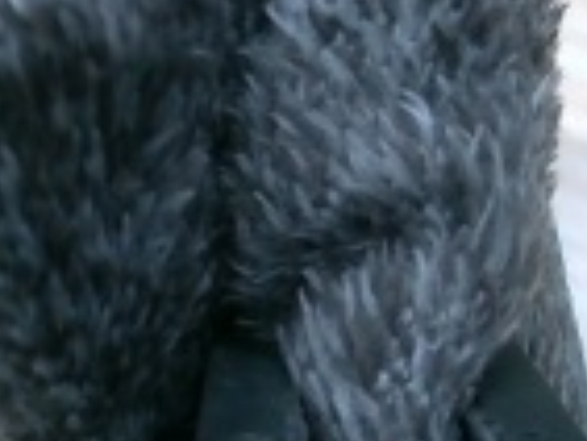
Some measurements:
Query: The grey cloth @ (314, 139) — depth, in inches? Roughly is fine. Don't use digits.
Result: Three inches.
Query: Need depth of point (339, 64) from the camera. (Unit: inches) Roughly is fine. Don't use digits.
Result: Three inches.
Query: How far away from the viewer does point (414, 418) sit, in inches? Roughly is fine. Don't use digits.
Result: Three inches.
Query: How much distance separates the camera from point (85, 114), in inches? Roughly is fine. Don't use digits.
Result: Three inches.
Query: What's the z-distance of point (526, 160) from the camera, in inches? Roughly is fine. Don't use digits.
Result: Three inches.
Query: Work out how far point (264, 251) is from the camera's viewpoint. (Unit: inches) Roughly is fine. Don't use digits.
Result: Three inches.
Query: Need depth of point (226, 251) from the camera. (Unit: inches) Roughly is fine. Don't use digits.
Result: Three inches.
